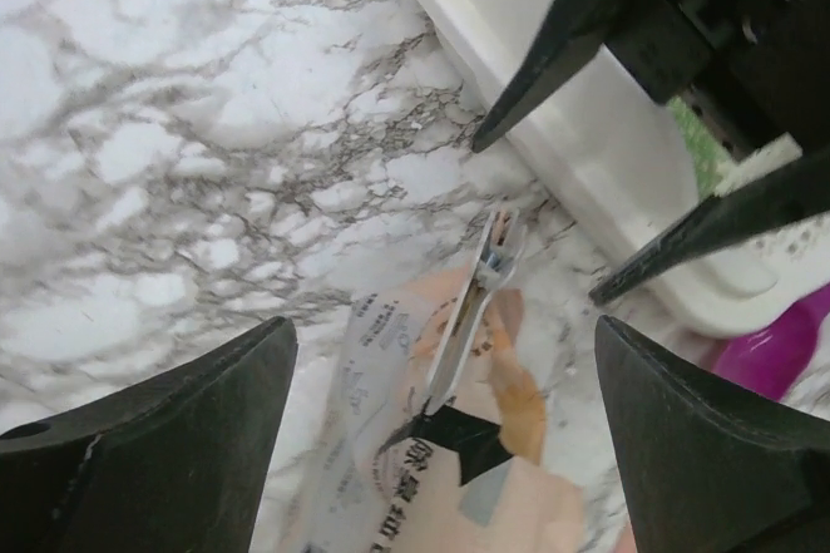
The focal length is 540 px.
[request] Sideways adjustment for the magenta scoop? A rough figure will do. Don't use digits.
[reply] twenty-two centimetres to the right
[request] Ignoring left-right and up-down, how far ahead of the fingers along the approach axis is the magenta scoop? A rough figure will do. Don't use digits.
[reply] eleven centimetres
